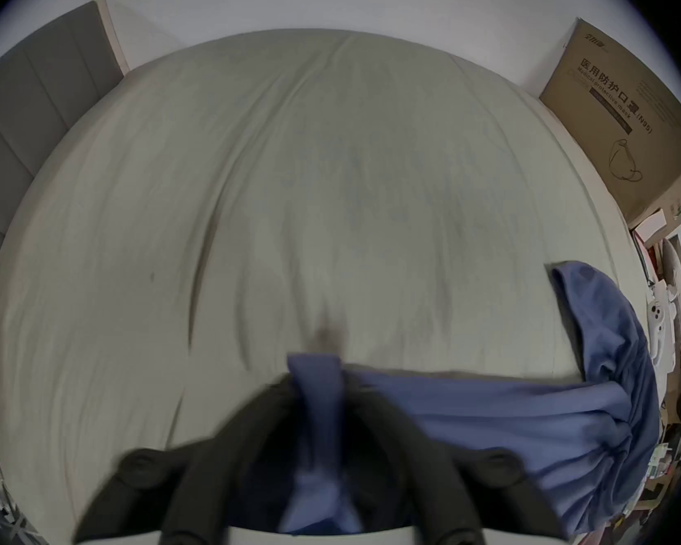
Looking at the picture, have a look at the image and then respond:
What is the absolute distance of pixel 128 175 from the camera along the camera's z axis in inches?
5.62

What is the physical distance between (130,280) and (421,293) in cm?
18.4

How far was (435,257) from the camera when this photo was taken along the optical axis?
0.140m

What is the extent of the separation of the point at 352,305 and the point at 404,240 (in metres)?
0.054

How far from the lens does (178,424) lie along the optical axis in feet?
0.278

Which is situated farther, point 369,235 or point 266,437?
point 369,235

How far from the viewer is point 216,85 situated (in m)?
0.214

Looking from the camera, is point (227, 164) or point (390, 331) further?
point (227, 164)

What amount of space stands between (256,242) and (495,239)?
171 millimetres

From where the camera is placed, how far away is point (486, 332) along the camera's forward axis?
125 millimetres

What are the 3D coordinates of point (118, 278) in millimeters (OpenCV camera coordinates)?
(-148, 3, 109)

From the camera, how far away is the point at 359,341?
11.6 centimetres

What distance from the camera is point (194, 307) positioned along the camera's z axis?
11.1 cm

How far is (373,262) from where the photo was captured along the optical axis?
0.438 ft

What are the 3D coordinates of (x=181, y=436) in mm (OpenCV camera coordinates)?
(-82, 87, 83)

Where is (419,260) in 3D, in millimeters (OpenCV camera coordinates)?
(48, -7, 138)

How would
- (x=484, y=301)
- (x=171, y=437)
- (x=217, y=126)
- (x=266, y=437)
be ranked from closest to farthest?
(x=266, y=437) < (x=171, y=437) < (x=484, y=301) < (x=217, y=126)

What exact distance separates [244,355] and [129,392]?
0.264ft

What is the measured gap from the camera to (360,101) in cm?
20.7

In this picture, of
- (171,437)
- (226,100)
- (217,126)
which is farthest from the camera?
(226,100)

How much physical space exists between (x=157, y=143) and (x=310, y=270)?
21.1 cm

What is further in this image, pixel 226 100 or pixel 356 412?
pixel 226 100

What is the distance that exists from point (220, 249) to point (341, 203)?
0.266ft
